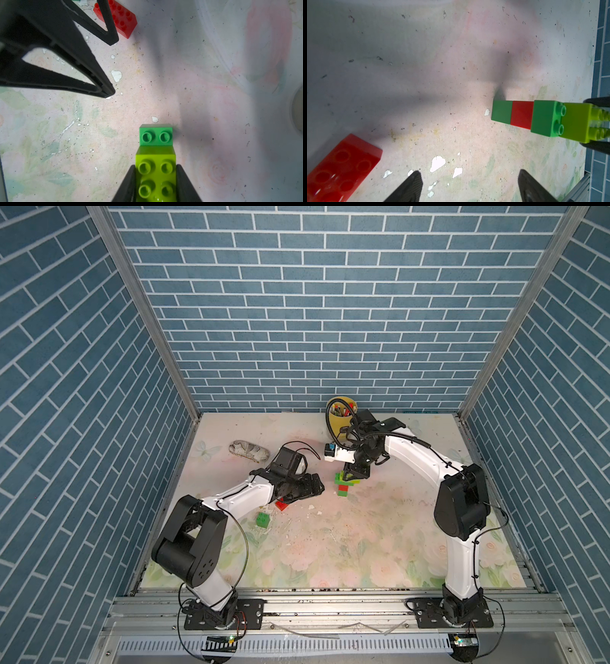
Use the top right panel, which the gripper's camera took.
- Does the red oblong brick at (342, 165) lie left or right of the jaws?
- That's left.
- Determine if the end effector, advanced 5cm along its pointing direction, would still be short of the lime brick at (574, 122). (Y/N)
- N.
- teleop check: sideways distance from claw to the lime brick at (574, 122)?
- Best guess: 9.8cm right.
- Need the vertical delta between the gripper's pointing axis and the red oblong brick at (342, 165) in gripper coordinates.
- I'd say 0.8cm up.
